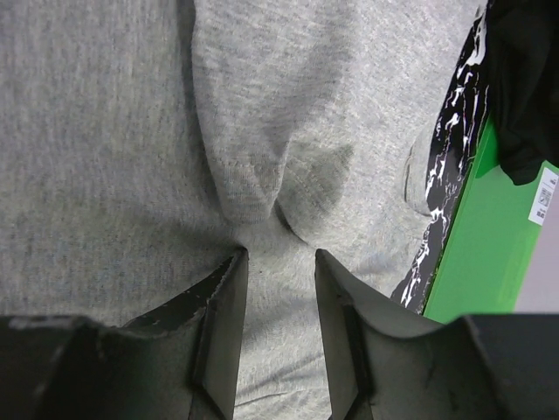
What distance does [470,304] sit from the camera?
0.395 meters

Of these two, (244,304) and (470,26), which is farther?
(470,26)

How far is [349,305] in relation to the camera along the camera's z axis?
0.281 feet

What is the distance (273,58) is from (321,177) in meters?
0.052

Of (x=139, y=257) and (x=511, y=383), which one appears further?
(x=139, y=257)

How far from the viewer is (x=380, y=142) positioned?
20.3cm

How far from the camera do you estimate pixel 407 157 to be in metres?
0.236

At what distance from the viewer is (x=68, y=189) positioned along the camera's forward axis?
0.337 ft

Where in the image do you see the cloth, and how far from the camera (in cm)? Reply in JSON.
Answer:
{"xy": [253, 175], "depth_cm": 12.7}

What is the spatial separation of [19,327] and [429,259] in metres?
0.316

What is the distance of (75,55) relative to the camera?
0.095m

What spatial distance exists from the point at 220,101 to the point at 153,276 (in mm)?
69

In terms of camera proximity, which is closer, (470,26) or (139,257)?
(139,257)

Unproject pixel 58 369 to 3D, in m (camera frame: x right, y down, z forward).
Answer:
(-0.021, 0.015, 0.032)

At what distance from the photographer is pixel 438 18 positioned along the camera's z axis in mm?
197

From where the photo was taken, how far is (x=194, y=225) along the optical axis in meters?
0.135

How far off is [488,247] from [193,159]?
0.378 metres

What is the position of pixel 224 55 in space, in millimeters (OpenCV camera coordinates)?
(-21, -55, 119)
